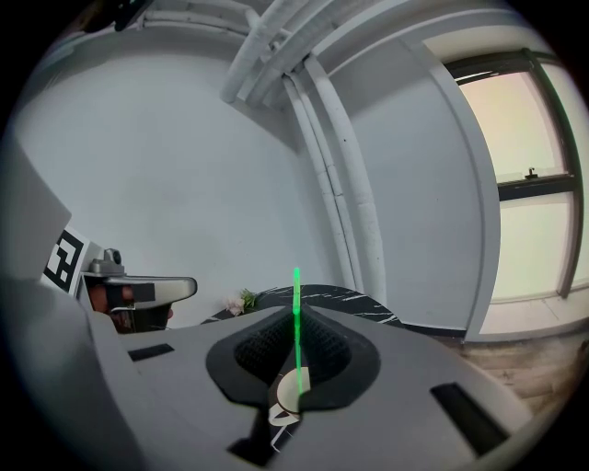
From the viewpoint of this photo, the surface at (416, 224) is 64 cm away.
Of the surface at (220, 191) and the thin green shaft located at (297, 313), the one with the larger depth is the surface at (220, 191).
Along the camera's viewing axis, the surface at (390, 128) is 57 cm out.
